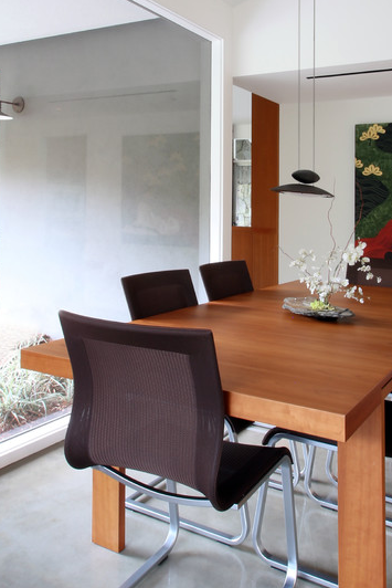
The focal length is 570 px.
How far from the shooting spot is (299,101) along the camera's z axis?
4.97 metres

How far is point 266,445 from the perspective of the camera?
6.79 feet

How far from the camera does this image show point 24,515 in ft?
8.37

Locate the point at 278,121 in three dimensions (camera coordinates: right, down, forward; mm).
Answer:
(798, -1675, 5310)

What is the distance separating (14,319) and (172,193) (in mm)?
1271

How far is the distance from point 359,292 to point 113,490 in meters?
1.56

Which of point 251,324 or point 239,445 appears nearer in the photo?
point 239,445

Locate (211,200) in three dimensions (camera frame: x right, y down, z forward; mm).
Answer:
(113, -670, 4025)

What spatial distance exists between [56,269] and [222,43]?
6.78 feet

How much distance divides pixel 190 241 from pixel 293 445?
1.53 metres

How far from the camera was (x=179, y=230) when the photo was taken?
12.4 ft

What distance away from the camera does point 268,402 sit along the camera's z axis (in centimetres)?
144

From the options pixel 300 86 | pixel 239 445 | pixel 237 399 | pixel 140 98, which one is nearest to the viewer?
pixel 237 399

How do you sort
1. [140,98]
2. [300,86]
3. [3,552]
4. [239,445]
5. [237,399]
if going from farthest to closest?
1. [300,86]
2. [140,98]
3. [3,552]
4. [239,445]
5. [237,399]

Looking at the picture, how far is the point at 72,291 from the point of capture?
332 cm

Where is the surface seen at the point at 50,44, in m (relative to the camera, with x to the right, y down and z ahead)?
(-0.78, -1.33, 2.99)

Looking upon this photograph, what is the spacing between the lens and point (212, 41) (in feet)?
13.0

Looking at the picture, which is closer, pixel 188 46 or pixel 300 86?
pixel 188 46

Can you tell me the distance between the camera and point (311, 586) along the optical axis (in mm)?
2049

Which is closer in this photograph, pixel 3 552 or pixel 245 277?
pixel 3 552

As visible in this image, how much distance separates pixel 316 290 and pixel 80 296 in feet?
4.57

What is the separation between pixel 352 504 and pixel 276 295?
5.39ft

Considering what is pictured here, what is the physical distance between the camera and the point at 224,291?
3243 mm
